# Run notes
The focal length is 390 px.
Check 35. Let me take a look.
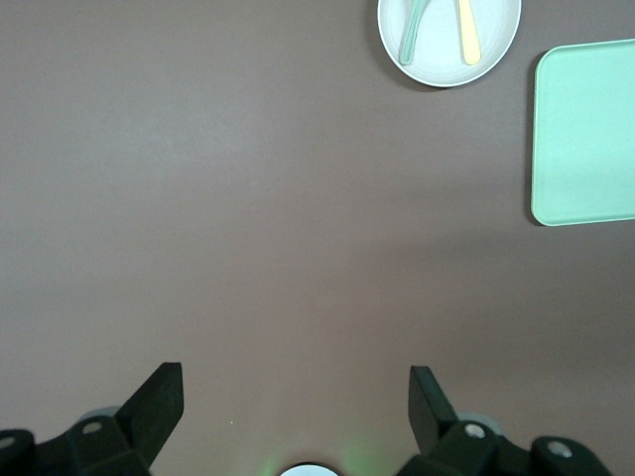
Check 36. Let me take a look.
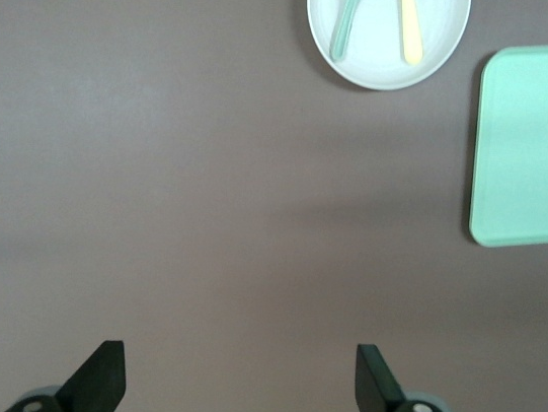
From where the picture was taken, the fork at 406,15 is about 496 mm away.
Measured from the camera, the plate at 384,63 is 509 mm away.
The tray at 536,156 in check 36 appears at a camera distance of 552 mm.
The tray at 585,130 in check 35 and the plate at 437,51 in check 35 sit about 260 mm from each other.
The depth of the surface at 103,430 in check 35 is 105 mm.
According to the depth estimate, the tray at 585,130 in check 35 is 583 mm from the camera.
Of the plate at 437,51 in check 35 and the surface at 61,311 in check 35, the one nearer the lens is the plate at 437,51 in check 35.
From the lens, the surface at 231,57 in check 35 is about 565 mm away.
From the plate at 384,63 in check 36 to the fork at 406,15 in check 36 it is 61 mm.
